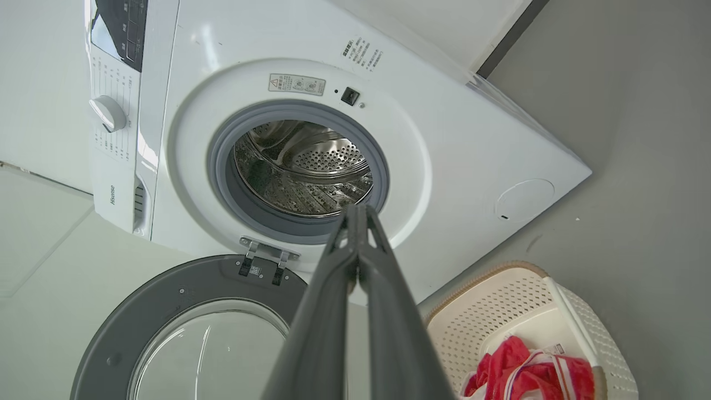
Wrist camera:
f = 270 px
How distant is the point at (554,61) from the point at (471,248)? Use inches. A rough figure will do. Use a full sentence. The actual distance between the point at (471,248) and the point at (554,61) is close to 21 inches.
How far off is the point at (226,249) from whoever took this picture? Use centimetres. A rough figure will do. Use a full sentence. The point at (226,249) sits 63 centimetres from the camera.
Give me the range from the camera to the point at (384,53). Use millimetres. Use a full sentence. From the lens, the point at (384,53) is about 360 millimetres away.
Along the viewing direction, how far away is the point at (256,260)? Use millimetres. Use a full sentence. Along the camera's viewing axis, the point at (256,260) is 618 millimetres out.
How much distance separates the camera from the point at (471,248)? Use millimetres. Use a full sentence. From where the picture was taken, the point at (471,248) is about 624 millimetres away.
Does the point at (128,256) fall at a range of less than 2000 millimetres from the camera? Yep.
